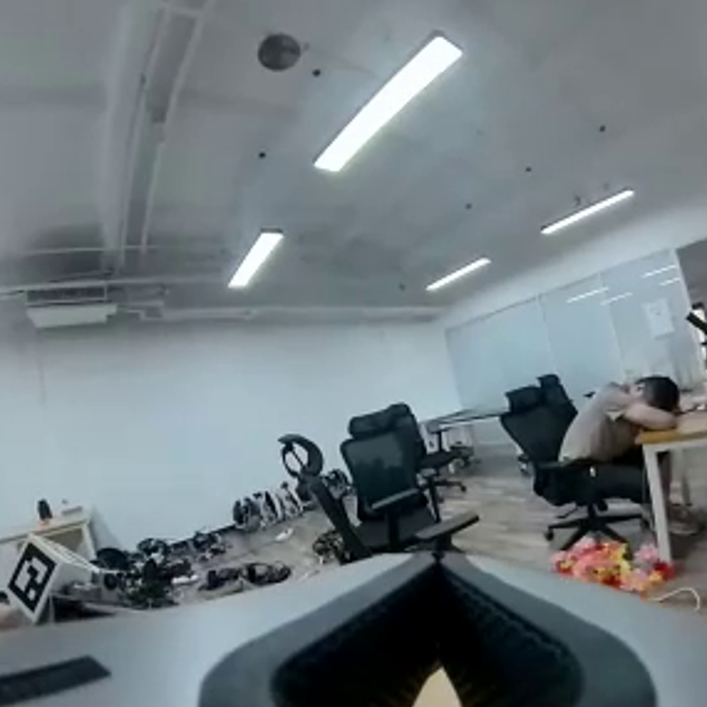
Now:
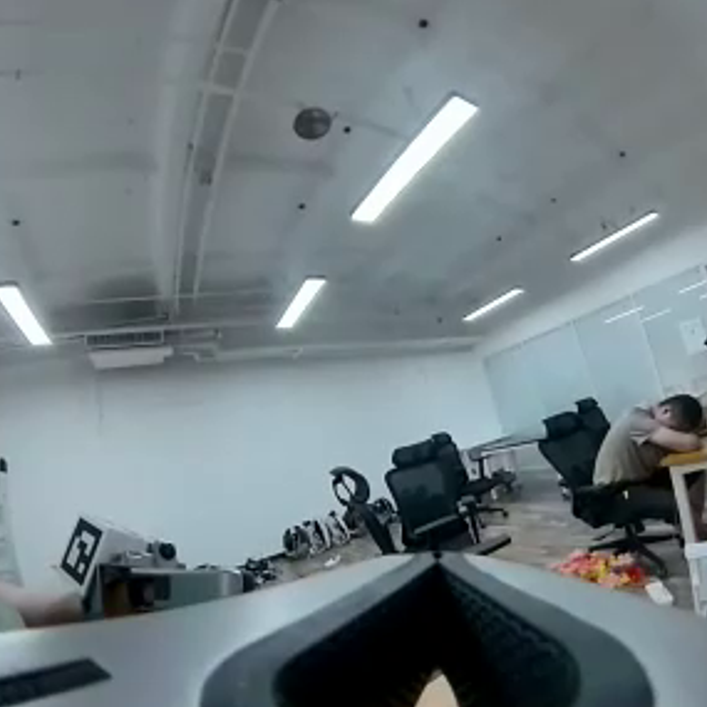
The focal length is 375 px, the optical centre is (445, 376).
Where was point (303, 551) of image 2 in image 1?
[254, 524]
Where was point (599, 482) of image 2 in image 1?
[564, 458]
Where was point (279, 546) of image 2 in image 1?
[228, 519]
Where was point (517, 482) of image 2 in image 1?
[475, 456]
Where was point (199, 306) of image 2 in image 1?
[147, 260]
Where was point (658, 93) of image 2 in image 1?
[647, 68]
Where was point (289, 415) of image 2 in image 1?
[239, 380]
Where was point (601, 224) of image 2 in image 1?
[575, 198]
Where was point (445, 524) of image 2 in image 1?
[403, 499]
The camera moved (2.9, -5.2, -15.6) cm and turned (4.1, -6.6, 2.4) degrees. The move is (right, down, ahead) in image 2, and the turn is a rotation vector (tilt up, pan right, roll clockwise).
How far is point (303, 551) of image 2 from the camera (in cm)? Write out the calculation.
Match in image 1: (254, 524)
Lens distortion: too large to triangulate
Depth by eye ≈ 442.8 cm
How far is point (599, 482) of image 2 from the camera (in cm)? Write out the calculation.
Match in image 1: (564, 458)
Lens distortion: too large to triangulate
Depth by eye ≈ 211.5 cm
